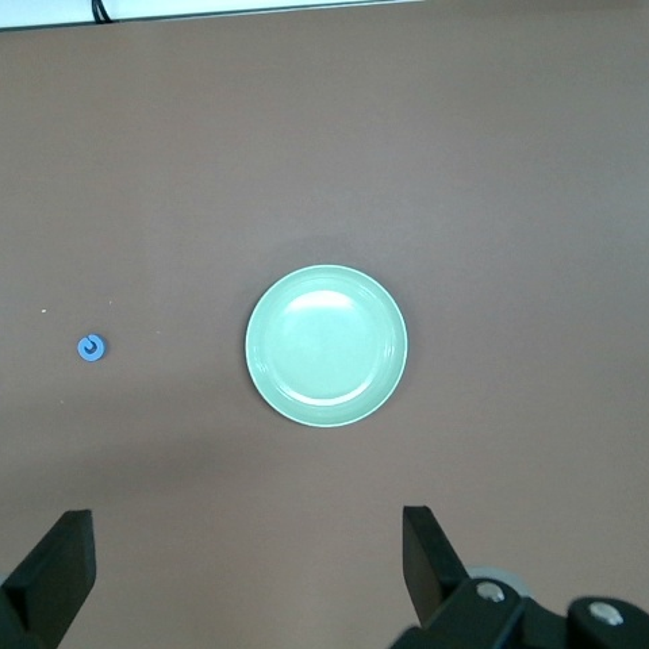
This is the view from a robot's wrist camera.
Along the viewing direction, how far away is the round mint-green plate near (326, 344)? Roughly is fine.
66 centimeters.
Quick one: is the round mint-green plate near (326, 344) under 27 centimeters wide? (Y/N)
Y.
